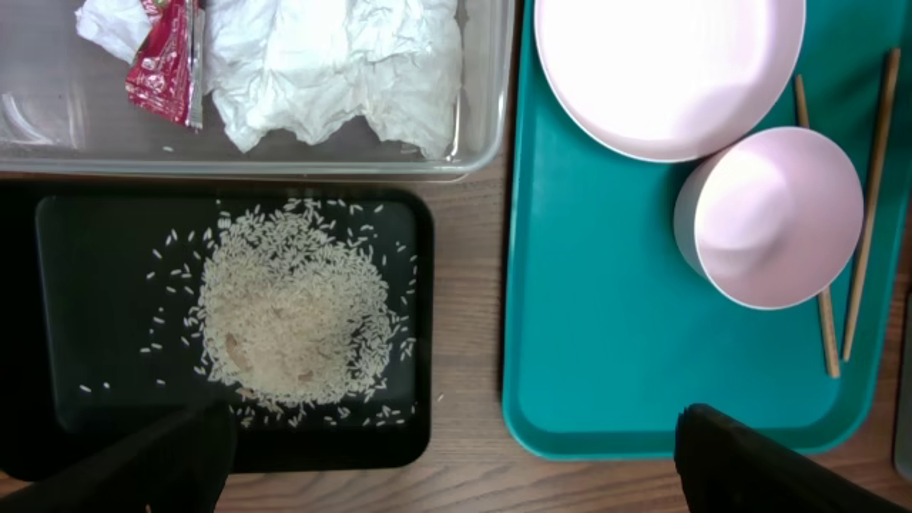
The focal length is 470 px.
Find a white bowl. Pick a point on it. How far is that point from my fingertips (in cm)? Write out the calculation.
Where the fingertips would meet: pixel (452, 422), depth ~ 9.5 cm
White bowl: pixel (670, 70), depth ~ 32.6 cm
Forward = object depth - fingertip depth = 32.6 - 9.5 = 23.1 cm
Right of the fingertips ~ 15.2 cm
Down from the fingertips ~ -16.7 cm
Distance = sqrt(forward**2 + right**2 + down**2) = sqrt(23.1**2 + 15.2**2 + (-16.7)**2) = 32.3 cm
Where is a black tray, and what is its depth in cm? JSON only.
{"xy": [106, 221], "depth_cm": 30.4}
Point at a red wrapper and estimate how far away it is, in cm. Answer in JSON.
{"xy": [166, 70], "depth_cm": 25.0}
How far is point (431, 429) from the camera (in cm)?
34.6
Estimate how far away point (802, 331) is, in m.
0.369
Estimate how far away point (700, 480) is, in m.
0.087
